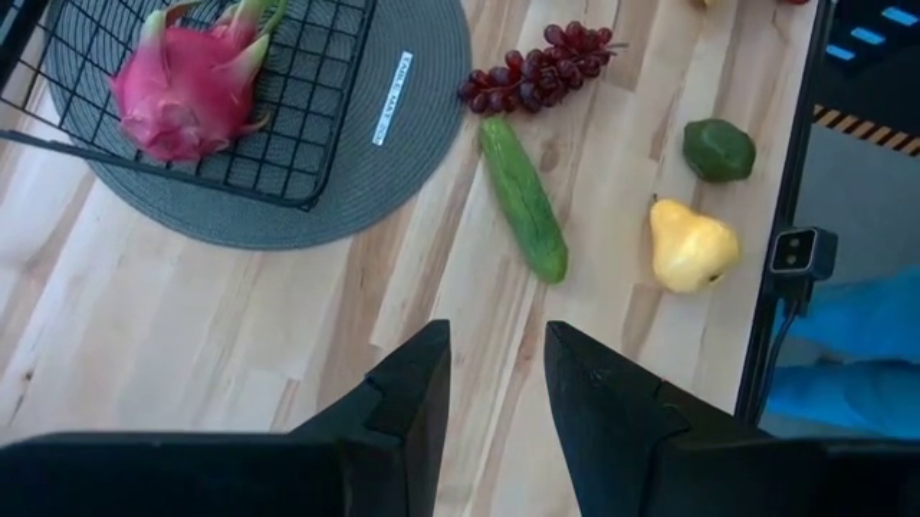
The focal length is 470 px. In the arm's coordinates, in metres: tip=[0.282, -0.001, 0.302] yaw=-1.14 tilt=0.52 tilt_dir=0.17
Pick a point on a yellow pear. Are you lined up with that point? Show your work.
Yellow pear: pixel (695, 241)
Going straight down, the gripper lands at: (426, 336)
Offset right in the image ≈ 0.226 m
Offset up in the image ≈ 0.079 m
Image right, in the arm's axes = (cos(yaw), sin(yaw)) = (cos(-1.14), sin(-1.14)) = (0.418, -0.909)
Image up, in the arm's axes = (-sin(yaw), cos(yaw)) = (0.909, 0.418)
Move = offset right × image right + offset up × image up = 0.226 × (0.418, -0.909) + 0.079 × (0.909, 0.418) = (0.166, -0.172) m
New position = tip + move = (0.282, -0.001) + (0.166, -0.172) = (0.448, -0.173) m
Distance to move = √(0.166² + (-0.172)²) = 0.239 m
Lined up (within 0.02 m)? 0.239 ≥ 0.02, so no
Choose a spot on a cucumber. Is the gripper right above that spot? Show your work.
Cucumber: pixel (525, 206)
Going straight down, the gripper lands at: (426, 336)
Offset right in the image ≈ 0.084 m
Offset up in the image ≈ 0.113 m
Image right, in the arm's axes = (cos(yaw), sin(yaw)) = (cos(-1.14), sin(-1.14)) = (0.418, -0.909)
Image up, in the arm's axes = (-sin(yaw), cos(yaw)) = (0.909, 0.418)
Move = offset right × image right + offset up × image up = 0.084 × (0.418, -0.909) + 0.113 × (0.909, 0.418) = (0.138, -0.029) m
New position = tip + move = (0.282, -0.001) + (0.138, -0.029) = (0.420, -0.030) m
Distance to move = √(0.138² + (-0.029)²) = 0.141 m
Lined up (within 0.02 m)? 0.141 ≥ 0.02, so no
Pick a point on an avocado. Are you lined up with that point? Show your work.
Avocado: pixel (720, 150)
Going straight down, the gripper lands at: (426, 336)
Offset right in the image ≈ 0.271 m
Offset up in the image ≈ 0.171 m
Image right, in the arm's axes = (cos(yaw), sin(yaw)) = (cos(-1.14), sin(-1.14)) = (0.418, -0.909)
Image up, in the arm's axes = (-sin(yaw), cos(yaw)) = (0.909, 0.418)
Move = offset right × image right + offset up × image up = 0.271 × (0.418, -0.909) + 0.171 × (0.909, 0.418) = (0.269, -0.175) m
New position = tip + move = (0.282, -0.001) + (0.269, -0.175) = (0.551, -0.176) m
Distance to move = √(0.269² + (-0.175)²) = 0.321 m
Lined up (within 0.02 m)? 0.321 ≥ 0.02, so no
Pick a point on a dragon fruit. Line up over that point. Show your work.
Dragon fruit: pixel (183, 79)
Going straight down, the gripper lands at: (426, 336)
Offset right in the image ≈ -0.180 m
Offset up in the image ≈ 0.182 m
Image right, in the arm's axes = (cos(yaw), sin(yaw)) = (cos(-1.14), sin(-1.14)) = (0.418, -0.909)
Image up, in the arm's axes = (-sin(yaw), cos(yaw)) = (0.909, 0.418)
Move = offset right × image right + offset up × image up = -0.180 × (0.418, -0.909) + 0.182 × (0.909, 0.418) = (0.090, 0.240) m
New position = tip + move = (0.282, -0.001) + (0.090, 0.240) = (0.372, 0.239) m
Distance to move = √(0.090² + 0.240²) = 0.256 m
Lined up before moving (within 0.02 m)? 0.256 ≥ 0.02, so no
